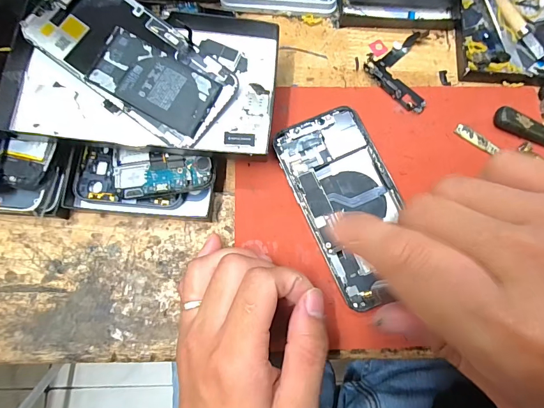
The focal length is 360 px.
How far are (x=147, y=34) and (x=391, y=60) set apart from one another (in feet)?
0.643

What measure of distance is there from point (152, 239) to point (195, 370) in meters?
0.110

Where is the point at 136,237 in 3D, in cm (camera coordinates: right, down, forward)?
(-9.8, 2.4, 26.8)

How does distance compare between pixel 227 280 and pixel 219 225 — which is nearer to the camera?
pixel 227 280

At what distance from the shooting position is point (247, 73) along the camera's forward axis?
0.267m

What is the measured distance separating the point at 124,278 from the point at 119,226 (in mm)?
39

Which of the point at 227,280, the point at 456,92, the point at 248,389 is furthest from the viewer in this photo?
the point at 456,92

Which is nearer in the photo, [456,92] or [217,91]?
[217,91]

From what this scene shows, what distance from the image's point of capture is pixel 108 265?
0.263 metres

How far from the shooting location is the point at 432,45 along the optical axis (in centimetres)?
30.6

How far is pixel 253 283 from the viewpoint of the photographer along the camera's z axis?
19.3cm

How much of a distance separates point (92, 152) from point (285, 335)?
195 millimetres

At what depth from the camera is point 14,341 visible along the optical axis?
9.84 inches

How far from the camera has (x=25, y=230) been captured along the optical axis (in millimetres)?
268

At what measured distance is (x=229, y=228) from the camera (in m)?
0.269

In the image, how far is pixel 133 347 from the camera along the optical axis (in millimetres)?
247

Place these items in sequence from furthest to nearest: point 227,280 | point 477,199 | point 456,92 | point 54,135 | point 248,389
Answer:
point 456,92
point 54,135
point 227,280
point 248,389
point 477,199

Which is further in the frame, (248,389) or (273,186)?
(273,186)

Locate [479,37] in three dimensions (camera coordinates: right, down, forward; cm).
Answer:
(18.3, -14.6, 30.0)

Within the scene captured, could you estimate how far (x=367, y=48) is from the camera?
30.5 centimetres

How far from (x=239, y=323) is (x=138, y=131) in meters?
0.150

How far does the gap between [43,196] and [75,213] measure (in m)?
0.023

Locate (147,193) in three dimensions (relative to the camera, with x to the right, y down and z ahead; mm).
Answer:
(-87, -8, 260)
